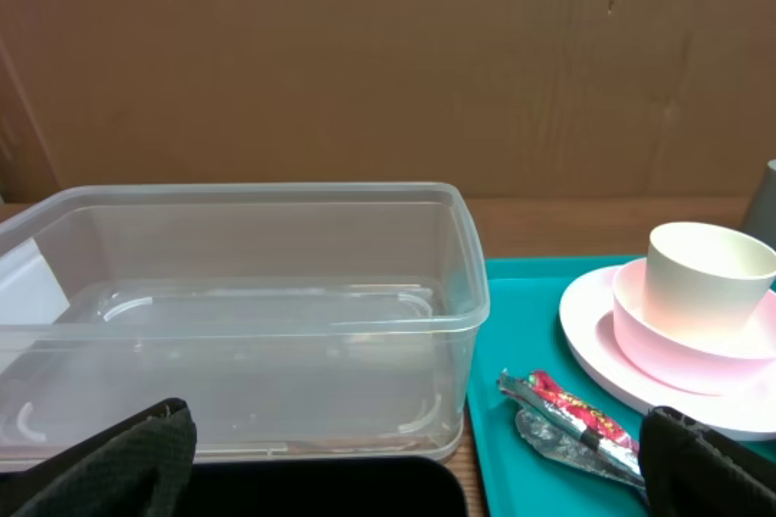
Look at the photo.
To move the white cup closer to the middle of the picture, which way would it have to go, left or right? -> Left.
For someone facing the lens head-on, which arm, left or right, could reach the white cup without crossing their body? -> Left.
